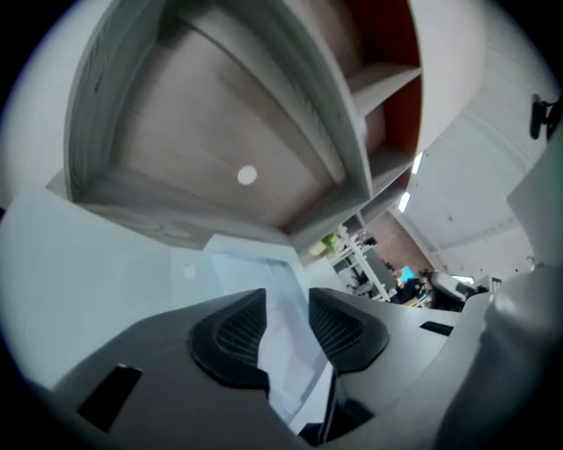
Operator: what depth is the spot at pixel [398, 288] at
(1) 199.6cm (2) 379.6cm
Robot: (1)
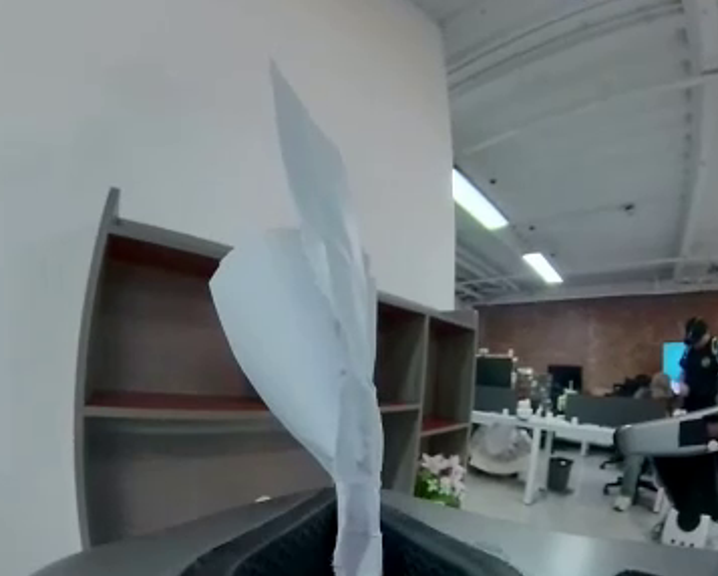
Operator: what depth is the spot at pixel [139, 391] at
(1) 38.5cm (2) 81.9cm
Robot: (1)
